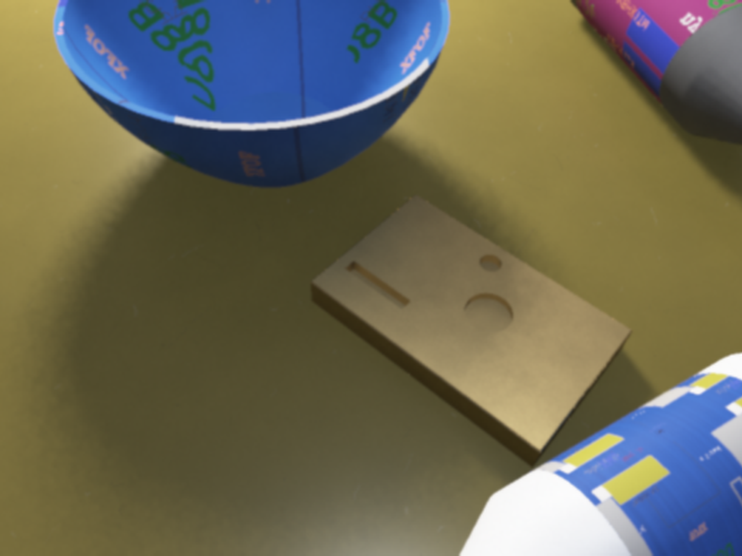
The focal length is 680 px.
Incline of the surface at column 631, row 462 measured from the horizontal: 25°
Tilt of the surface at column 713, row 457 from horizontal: 2°
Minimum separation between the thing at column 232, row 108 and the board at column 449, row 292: 2.9 centimeters
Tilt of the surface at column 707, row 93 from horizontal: 80°
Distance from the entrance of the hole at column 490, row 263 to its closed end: 0.5 centimeters
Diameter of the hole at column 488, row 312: 1.9 centimeters
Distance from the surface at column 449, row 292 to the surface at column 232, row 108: 16.2 centimeters
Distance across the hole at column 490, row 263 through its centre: 0.9 centimeters
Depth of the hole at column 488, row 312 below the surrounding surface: 0.4 centimeters
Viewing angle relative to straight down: 38°
